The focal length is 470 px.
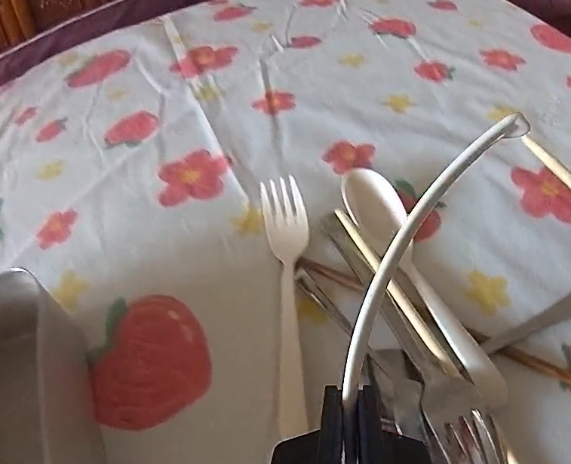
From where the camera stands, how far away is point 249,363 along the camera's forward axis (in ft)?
0.736

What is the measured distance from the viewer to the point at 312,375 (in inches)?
8.47

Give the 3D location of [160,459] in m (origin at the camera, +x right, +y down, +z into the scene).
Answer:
(-0.063, 0.105, 0.196)

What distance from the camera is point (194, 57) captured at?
1.475ft

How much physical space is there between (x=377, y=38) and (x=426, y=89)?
0.106 m

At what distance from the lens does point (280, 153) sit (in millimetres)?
325

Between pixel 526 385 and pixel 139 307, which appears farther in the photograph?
pixel 139 307

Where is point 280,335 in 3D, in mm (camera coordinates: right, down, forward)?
(-3, 52, 232)

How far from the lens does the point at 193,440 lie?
0.660 feet

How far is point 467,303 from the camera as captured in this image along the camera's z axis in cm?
22.8

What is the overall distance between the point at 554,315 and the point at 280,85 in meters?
0.283

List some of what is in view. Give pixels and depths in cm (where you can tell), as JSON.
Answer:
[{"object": "strawberry-print tablecloth", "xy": [140, 134], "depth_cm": 37.0}, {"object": "white ladle-like spoon", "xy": [391, 253]}]

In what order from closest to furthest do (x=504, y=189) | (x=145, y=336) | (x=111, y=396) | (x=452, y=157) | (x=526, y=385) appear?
(x=526, y=385) < (x=111, y=396) < (x=145, y=336) < (x=504, y=189) < (x=452, y=157)

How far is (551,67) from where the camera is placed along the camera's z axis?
0.377 meters

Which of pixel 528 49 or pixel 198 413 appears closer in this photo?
pixel 198 413

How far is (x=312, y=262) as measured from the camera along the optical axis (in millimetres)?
257

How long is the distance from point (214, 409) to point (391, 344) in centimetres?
9.2

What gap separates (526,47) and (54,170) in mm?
461
